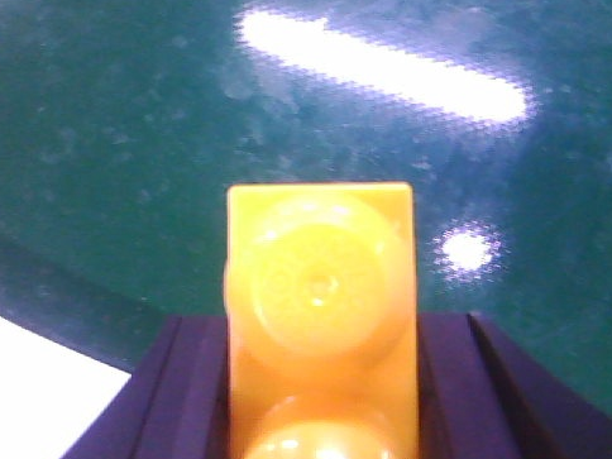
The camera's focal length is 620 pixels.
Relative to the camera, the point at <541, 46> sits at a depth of 13in.
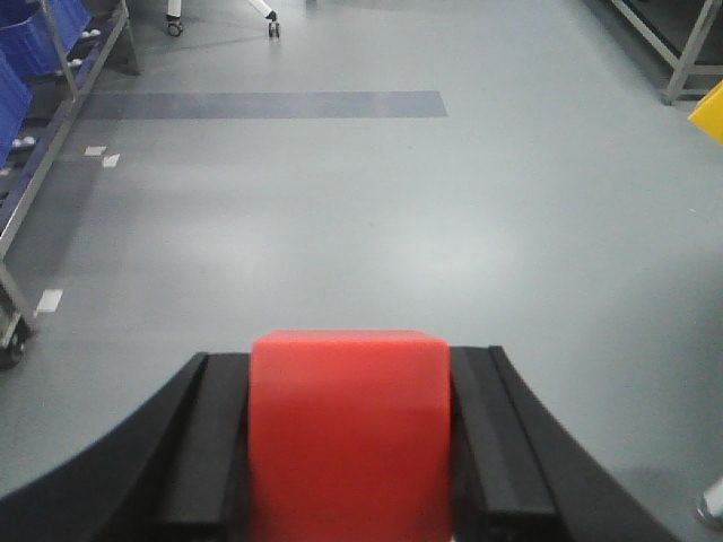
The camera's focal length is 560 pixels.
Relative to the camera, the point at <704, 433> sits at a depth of 47in.
